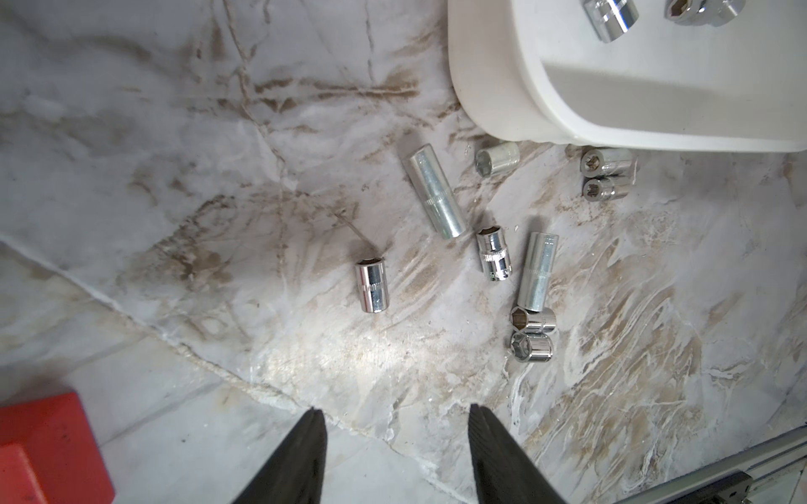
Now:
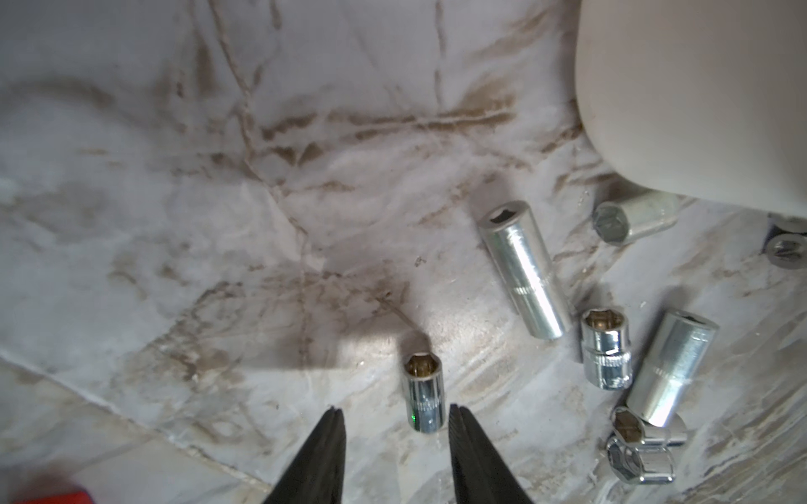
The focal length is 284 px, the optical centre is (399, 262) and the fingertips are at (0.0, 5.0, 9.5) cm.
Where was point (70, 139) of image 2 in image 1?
[113, 79]
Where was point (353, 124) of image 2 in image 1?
[316, 88]
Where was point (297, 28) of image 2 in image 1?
[280, 24]
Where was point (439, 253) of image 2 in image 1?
[378, 182]
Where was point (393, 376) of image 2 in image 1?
[349, 279]
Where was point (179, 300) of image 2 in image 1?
[184, 208]
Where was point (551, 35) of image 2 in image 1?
[435, 47]
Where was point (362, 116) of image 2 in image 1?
[322, 83]
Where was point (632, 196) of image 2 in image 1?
[494, 145]
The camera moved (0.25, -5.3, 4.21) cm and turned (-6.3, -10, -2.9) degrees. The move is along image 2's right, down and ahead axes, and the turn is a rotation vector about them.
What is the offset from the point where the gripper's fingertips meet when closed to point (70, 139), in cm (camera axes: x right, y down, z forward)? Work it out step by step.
Match in image 1: (113, 79)
Lens distortion: small
Without the rotation = (113, 79) rotated by (6.3, 10, 2.9) degrees = (191, 50)
Parallax in x = 191 - 70 = 121 px
Pixels from centre = 191 - 399 = -208 px
Depth = (focal length * move right - pixels from centre * move ahead) / parallax = (284 * 0.25 - (-208) * 4.21) / 121 = (71 - (-875.68)) / 121 = 946.68 / 121 = 7.8 cm
Right of the camera ~ -9.1 cm
Down from the camera ~ -3.2 cm
From the fingertips = (right, down, depth) - fingertips = (-9.1, -3.2, 7.8) - (0.0, 5.0, 9.5) = (-9.1, -8.2, -1.7) cm
Is that point where the fingertips would close? no
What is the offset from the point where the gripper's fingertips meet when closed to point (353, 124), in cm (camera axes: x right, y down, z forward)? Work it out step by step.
Match in image 1: (316, 88)
Lens distortion: small, but non-square pixels can throw off triangulation
Estimated depth ~ 8.6 cm
Right of the camera ~ -1.4 cm
Down from the camera ~ -3.9 cm
From the fingertips = (right, down, depth) - fingertips = (-1.4, -3.9, 8.6) - (0.0, 5.0, 9.5) = (-1.4, -8.9, -0.9) cm
Is that point where the fingertips would close? no
